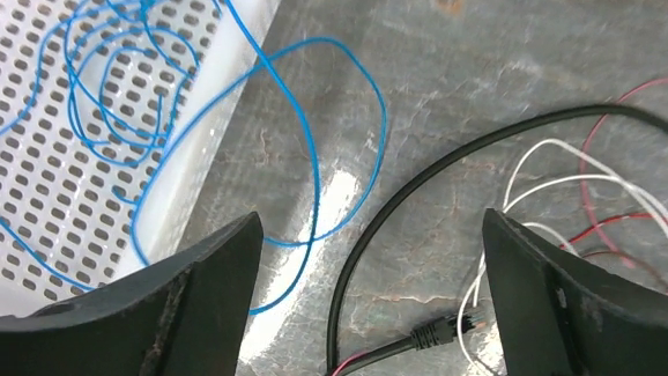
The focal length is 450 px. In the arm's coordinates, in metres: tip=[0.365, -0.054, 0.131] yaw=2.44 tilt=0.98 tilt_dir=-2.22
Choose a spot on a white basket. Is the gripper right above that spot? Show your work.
White basket: pixel (58, 200)
Where the gripper would land: (387, 220)
Offset right in the image ≈ -0.205 m
Offset up in the image ≈ 0.012 m
Image right, in the arm's axes = (cos(yaw), sin(yaw)) = (cos(2.44), sin(2.44)) = (-0.764, 0.645)
Image up, in the arm's axes = (-sin(yaw), cos(yaw)) = (-0.645, -0.764)
Move = offset right × image right + offset up × image up = -0.205 × (-0.764, 0.645) + 0.012 × (-0.645, -0.764) = (0.149, -0.141) m
Target = tip + move = (0.365, -0.054) + (0.149, -0.141) = (0.514, -0.195) m
Distance to move = √(0.149² + (-0.141)²) = 0.205 m
Lined up (within 0.02 m)? 0.205 ≥ 0.02, so no
